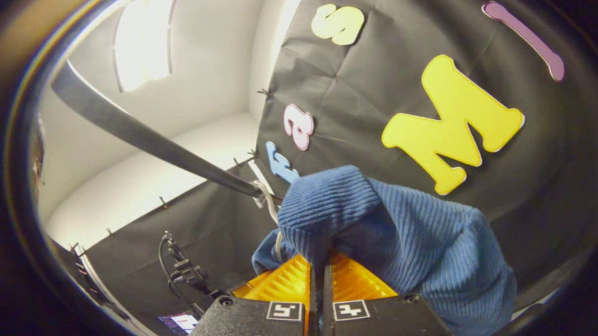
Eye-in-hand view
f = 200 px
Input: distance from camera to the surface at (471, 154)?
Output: 33.8cm
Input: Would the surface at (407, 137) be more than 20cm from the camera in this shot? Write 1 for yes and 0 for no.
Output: 1
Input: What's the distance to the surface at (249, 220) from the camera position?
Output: 130.7cm
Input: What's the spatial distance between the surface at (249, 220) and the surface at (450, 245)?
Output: 134.7cm
